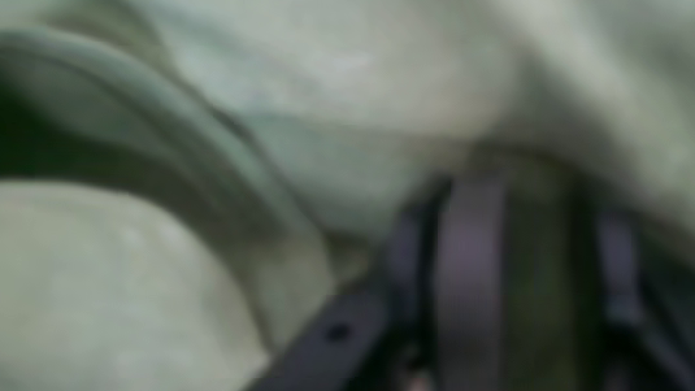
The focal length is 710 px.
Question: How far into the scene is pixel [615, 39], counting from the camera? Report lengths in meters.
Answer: approximately 0.095m

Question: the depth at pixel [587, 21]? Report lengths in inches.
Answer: approximately 3.8in

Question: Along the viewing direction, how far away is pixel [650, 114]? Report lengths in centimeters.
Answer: approximately 9.6cm

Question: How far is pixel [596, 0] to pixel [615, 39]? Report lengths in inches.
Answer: approximately 0.2in

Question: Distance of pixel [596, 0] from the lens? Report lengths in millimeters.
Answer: approximately 95mm

